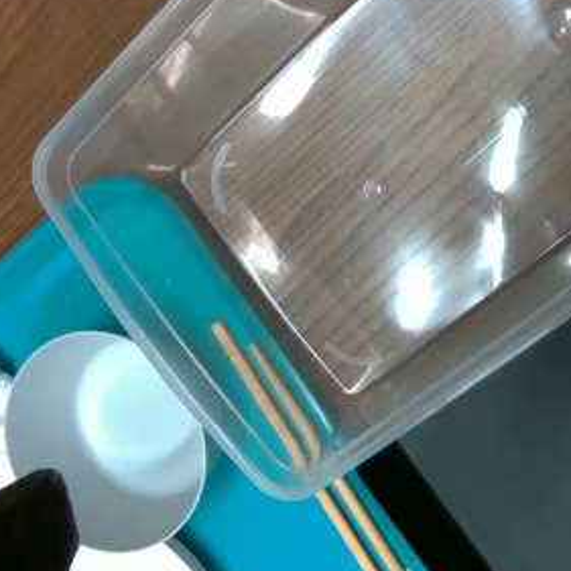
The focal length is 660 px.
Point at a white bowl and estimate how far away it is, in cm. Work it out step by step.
Location: (102, 425)
Edges: (33, 356), (174, 532)
Size in the image = √((174 - 33)² + (532 - 356)²) = 226 px
Actual size ≈ 12.1 cm
Depth = focal length · actual size / size in the image = 660 · 12.1 / 226 = 35.3 cm
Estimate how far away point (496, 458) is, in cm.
34.0
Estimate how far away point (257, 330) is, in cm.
35.7
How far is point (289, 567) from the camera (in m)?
0.374
